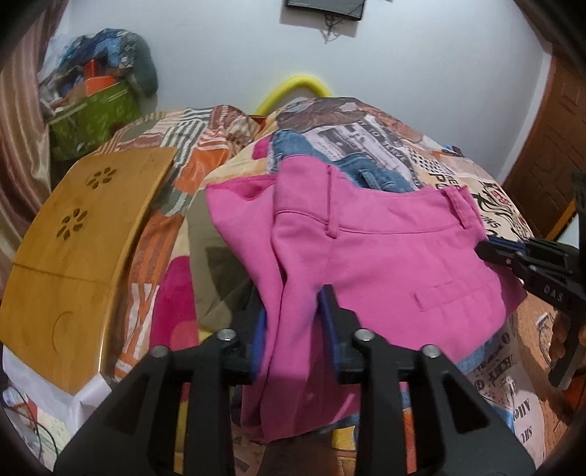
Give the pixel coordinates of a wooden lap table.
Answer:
[73,238]

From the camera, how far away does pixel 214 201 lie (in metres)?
0.148

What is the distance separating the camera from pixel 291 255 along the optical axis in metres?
0.114

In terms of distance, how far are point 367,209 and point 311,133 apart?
31.5 cm

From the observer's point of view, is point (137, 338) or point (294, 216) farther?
point (137, 338)

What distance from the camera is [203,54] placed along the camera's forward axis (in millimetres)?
838

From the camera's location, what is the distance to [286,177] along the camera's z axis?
0.459 feet

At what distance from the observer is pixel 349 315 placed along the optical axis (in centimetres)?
8.8

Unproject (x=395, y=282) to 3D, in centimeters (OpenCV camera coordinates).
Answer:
(6.0, 2.8, 12.3)

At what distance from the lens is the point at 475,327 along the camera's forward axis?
4.09 inches

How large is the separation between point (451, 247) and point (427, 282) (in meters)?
0.055

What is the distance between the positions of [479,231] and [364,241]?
133 mm

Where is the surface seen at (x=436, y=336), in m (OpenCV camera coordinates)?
(0.082, 0.058, 0.101)

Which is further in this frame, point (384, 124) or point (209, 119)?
point (209, 119)

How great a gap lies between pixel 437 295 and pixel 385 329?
0.047 m

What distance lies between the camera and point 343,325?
0.268 feet

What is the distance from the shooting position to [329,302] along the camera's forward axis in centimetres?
9.7

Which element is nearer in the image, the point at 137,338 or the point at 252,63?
the point at 137,338
